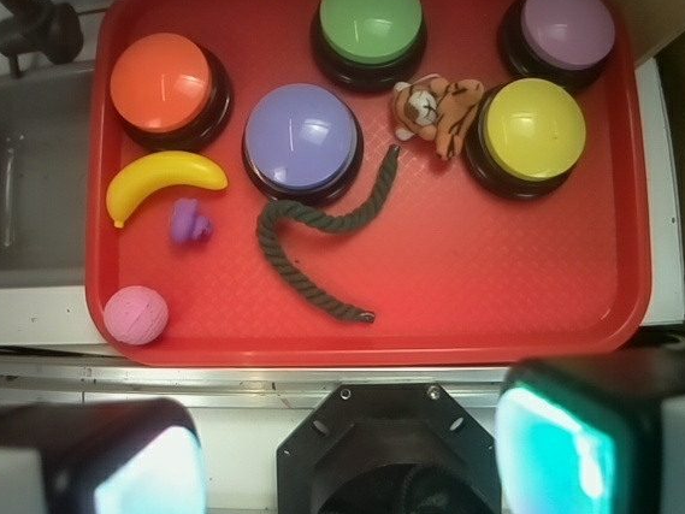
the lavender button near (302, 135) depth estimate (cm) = 26
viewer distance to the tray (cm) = 29
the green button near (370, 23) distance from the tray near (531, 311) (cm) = 24
